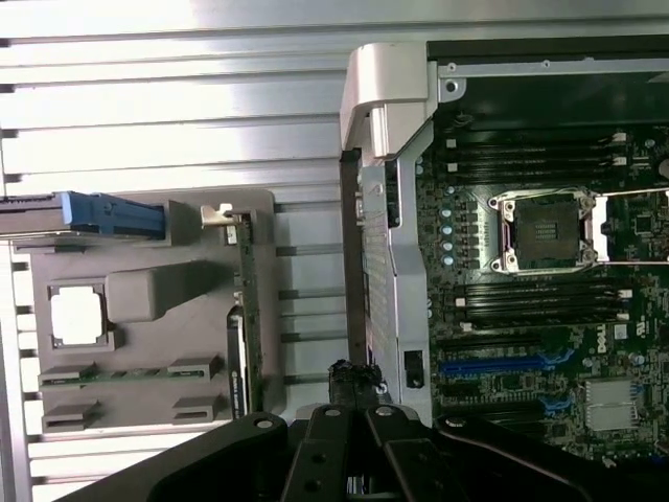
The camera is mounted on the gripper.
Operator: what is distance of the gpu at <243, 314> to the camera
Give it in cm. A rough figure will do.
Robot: About 30 cm
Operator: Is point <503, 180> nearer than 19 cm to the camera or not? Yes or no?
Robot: No
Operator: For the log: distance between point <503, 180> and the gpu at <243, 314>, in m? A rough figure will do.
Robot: About 0.25 m
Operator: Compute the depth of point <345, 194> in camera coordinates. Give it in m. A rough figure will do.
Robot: About 0.36 m
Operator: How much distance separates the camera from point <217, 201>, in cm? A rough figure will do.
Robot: About 37 cm
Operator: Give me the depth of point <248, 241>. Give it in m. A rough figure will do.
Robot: About 0.31 m
